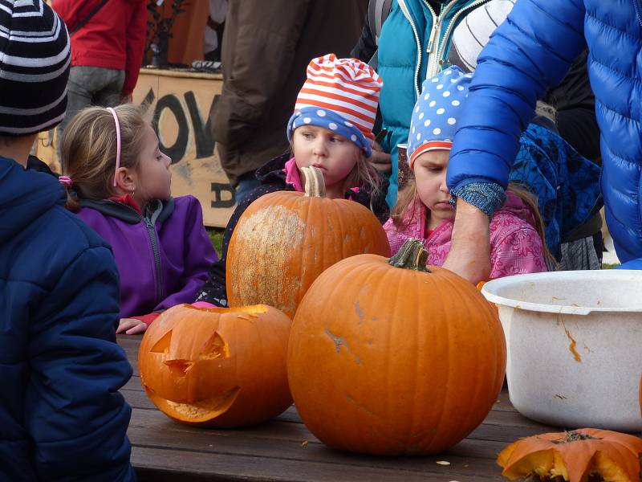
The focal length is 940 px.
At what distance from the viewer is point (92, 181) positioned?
336 cm

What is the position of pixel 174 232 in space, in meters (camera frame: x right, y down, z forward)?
(-0.54, -0.03, 3.46)

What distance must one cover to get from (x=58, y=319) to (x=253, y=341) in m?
0.63

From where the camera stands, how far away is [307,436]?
1.99m

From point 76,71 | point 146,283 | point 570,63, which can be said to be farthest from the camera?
point 76,71

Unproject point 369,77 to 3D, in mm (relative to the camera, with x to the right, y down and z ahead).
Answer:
(182, -612, 3533)

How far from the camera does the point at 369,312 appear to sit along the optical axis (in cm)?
184

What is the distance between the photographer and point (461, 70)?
132 inches

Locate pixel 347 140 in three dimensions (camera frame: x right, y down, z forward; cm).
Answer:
(10, -37, 349)

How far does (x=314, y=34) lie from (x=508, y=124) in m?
2.58

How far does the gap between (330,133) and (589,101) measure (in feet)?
3.25

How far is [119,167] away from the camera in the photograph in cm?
336

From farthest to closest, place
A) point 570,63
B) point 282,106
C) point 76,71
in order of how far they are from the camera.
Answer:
point 76,71 → point 282,106 → point 570,63

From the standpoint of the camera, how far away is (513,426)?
6.56ft

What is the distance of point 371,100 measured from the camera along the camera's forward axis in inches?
140

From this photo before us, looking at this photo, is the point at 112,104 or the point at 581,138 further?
the point at 112,104

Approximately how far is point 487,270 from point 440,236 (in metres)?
0.61

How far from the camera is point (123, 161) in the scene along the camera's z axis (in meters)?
3.38

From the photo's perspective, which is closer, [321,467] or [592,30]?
[321,467]

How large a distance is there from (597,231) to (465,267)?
146 centimetres

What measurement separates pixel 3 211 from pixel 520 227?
1790mm

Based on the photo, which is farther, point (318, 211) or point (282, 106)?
point (282, 106)

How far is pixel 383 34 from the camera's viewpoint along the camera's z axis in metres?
3.60
